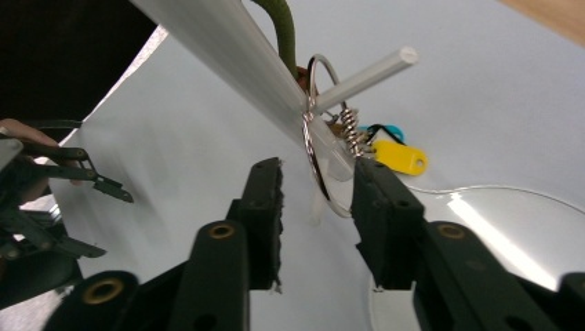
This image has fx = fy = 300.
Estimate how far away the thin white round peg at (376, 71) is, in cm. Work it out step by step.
True size ≈ 4.2 cm
Edges: (312, 106), (416, 51)
Size in the image = √((416 - 312)² + (106 - 51)²) = 118 px
Depth = focal length × true size / size in the image = 300 × 4.2 / 118 = 10.7 cm
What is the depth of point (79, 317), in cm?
4.9
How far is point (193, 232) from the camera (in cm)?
30.9
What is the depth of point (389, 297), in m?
0.22
